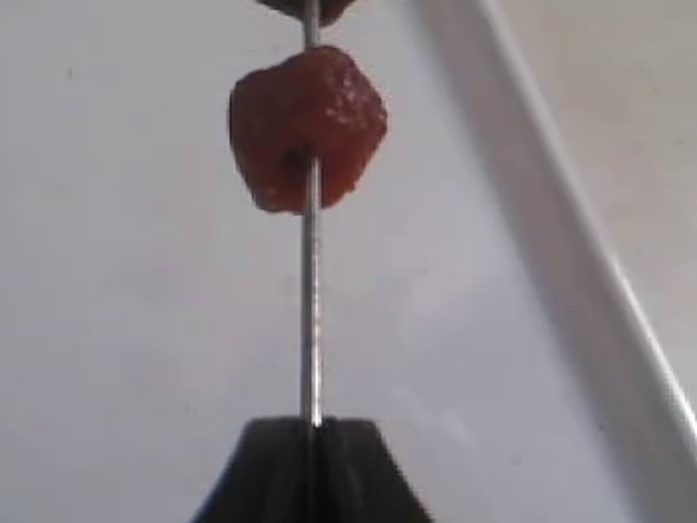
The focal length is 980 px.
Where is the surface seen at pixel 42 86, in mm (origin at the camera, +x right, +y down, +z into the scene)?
(-69, -40, 219)

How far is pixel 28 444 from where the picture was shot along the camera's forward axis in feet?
0.613

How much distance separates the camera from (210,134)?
0.749 feet

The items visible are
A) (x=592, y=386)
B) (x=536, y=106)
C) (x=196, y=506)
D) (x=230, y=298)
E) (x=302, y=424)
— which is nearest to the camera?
(x=302, y=424)

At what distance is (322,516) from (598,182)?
7.26 inches

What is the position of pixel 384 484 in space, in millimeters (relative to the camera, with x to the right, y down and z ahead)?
(4, 22, 99)

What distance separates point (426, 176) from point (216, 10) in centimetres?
6.7

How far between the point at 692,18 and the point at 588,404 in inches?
5.46

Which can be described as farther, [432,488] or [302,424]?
[432,488]

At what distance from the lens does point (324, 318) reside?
0.719 feet

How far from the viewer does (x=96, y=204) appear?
0.212 metres

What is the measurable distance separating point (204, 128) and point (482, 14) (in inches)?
3.44

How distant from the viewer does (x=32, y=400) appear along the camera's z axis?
0.190 metres

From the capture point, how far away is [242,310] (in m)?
0.213

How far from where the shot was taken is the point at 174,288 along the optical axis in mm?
210

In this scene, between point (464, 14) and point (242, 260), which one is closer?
point (242, 260)

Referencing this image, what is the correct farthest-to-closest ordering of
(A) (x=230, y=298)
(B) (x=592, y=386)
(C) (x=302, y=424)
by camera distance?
(B) (x=592, y=386), (A) (x=230, y=298), (C) (x=302, y=424)

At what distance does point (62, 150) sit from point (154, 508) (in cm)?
8.0

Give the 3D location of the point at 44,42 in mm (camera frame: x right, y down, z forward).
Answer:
(-70, -51, 224)

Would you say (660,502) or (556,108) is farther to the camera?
(556,108)

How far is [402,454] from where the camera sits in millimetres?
212

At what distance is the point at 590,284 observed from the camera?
24.1cm

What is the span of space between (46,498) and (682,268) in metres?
0.169
